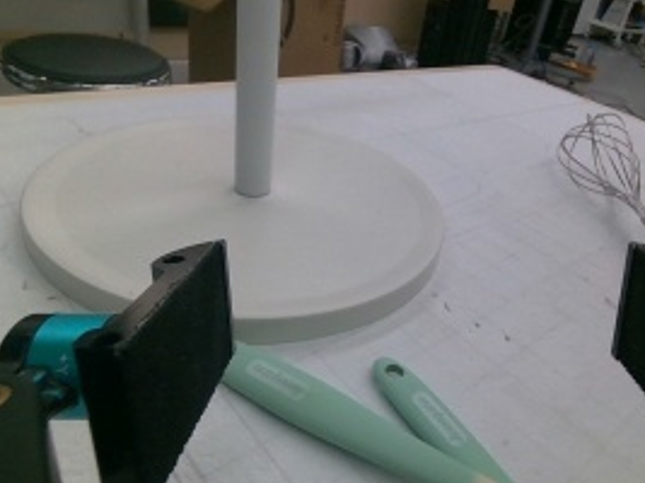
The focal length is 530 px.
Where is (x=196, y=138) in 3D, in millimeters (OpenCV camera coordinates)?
(-76, -63, 333)

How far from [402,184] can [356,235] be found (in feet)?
0.227

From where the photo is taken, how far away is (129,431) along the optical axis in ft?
0.226

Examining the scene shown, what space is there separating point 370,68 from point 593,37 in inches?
109.66

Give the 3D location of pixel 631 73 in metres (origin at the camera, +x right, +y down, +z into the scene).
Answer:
(2.242, -1.221, 3.594)

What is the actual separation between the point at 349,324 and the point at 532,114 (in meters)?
0.398

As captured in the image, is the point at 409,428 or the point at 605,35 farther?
the point at 605,35

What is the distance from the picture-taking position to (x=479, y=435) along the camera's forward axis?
7.05 inches

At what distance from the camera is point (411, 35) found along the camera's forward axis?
3184mm

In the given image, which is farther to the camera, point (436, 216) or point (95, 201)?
point (436, 216)

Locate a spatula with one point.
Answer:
(346, 414)

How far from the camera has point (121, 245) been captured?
23.3 centimetres

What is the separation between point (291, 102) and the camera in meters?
0.447

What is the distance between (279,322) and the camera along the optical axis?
20.3 cm

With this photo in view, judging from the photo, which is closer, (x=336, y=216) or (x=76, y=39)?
(x=336, y=216)

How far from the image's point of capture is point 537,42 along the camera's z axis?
321.6 cm

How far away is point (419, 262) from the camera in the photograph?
24.7cm

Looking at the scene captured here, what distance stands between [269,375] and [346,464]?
1.56 inches

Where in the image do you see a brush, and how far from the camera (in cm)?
(431, 421), 17.4 cm
